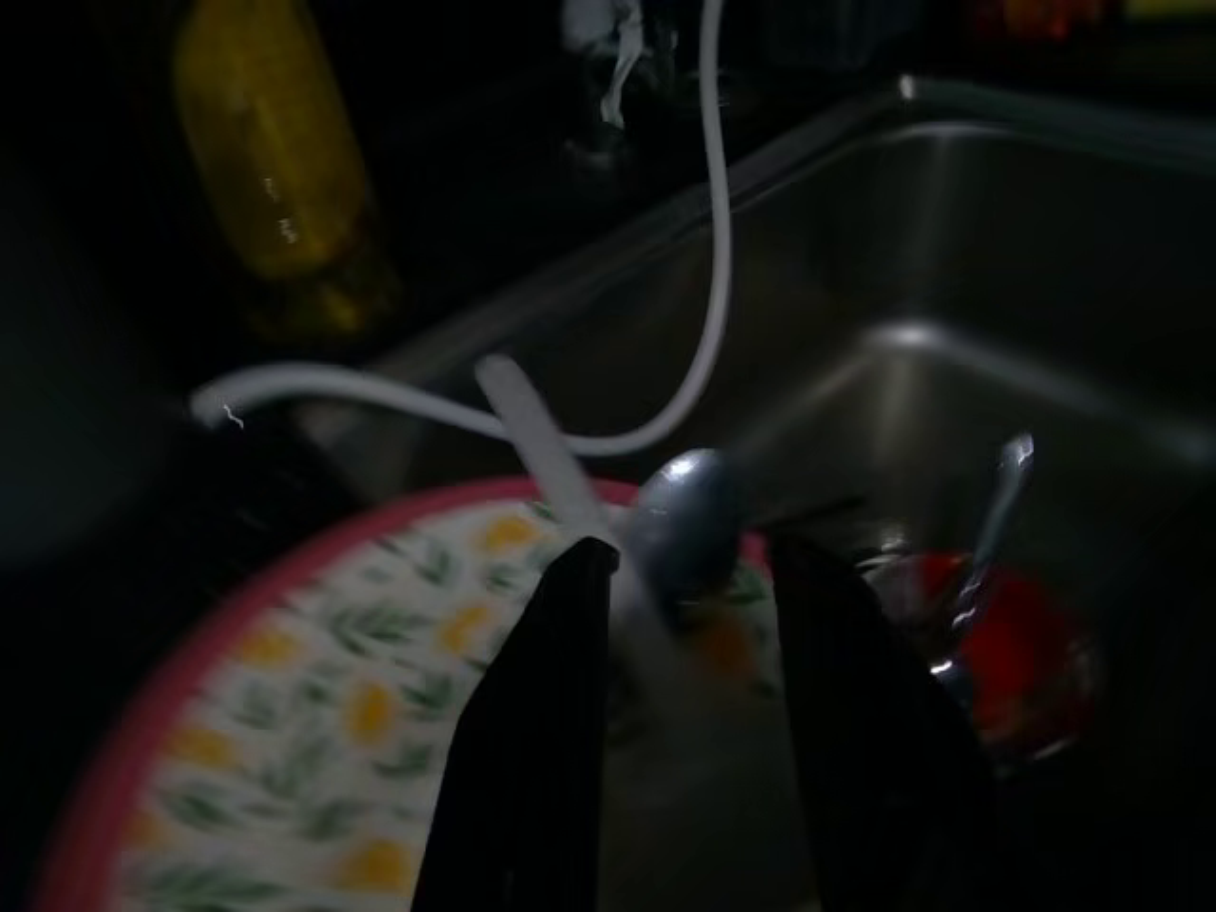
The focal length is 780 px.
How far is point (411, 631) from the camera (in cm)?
24.2
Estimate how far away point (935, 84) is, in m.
0.582
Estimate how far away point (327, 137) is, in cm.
36.3
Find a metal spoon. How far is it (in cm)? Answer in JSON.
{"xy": [679, 517], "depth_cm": 23.9}
